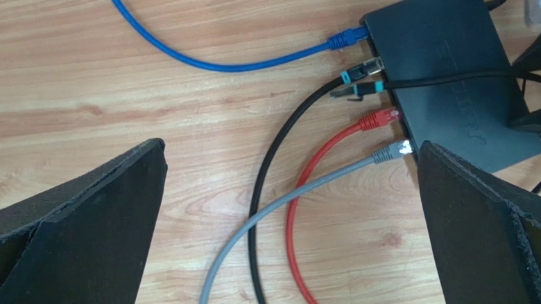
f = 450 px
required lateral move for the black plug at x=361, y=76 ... right
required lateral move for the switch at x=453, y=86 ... right
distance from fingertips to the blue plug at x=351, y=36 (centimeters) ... 23.8
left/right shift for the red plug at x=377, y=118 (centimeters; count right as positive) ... +6.9
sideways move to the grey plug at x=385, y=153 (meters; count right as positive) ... +0.075
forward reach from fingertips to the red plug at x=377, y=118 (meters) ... 0.142
